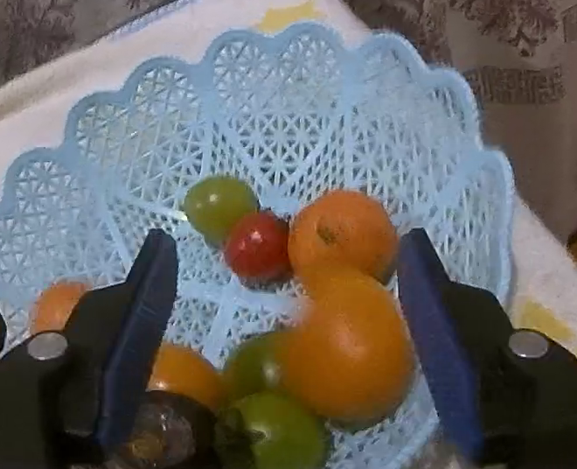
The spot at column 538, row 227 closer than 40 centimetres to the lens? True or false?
true
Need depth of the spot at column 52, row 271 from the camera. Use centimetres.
Its depth is about 22.7 centimetres.
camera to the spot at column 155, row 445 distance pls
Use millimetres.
It's 137 millimetres away.
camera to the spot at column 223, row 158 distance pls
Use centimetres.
25.3 centimetres from the camera.
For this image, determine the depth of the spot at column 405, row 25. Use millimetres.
Maybe 471 millimetres.
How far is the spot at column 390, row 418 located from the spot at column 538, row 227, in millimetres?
Approximately 96 millimetres.
